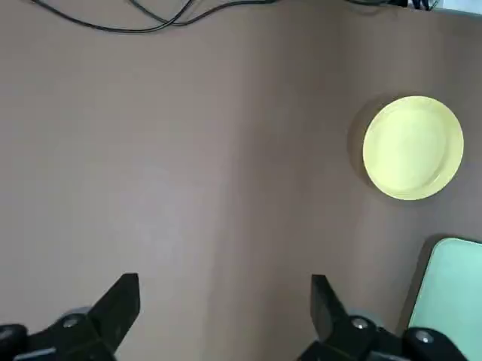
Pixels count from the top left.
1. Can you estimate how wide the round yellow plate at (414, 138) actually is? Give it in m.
0.183 m, roughly.
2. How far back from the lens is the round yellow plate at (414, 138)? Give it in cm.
53.2 cm, roughly.
